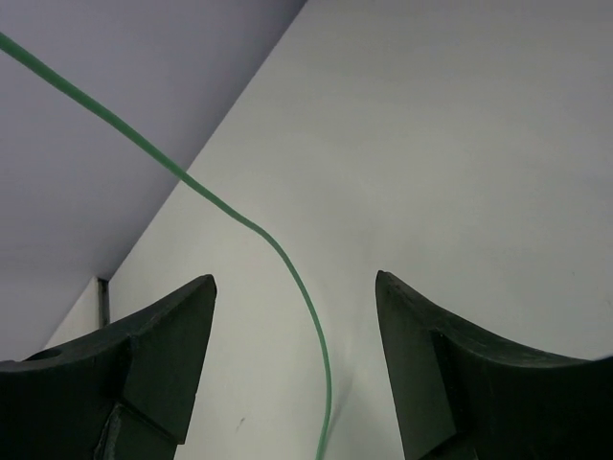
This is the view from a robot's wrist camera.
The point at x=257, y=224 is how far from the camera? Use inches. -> approx. 15.7 in
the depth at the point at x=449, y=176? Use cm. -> approx. 25.7 cm
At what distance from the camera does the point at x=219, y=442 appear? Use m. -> approx. 0.303 m
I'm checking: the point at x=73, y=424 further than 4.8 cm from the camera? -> yes
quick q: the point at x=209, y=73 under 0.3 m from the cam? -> no
